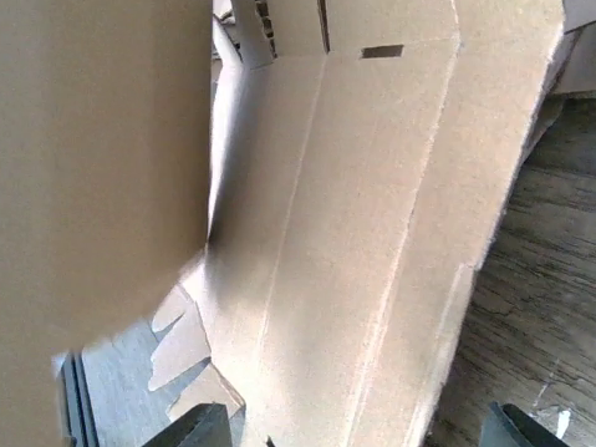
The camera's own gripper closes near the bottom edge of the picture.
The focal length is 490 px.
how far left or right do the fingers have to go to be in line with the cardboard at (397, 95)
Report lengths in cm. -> right by 1.4 centimeters
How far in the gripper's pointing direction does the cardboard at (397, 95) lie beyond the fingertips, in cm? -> 10.4 centimeters
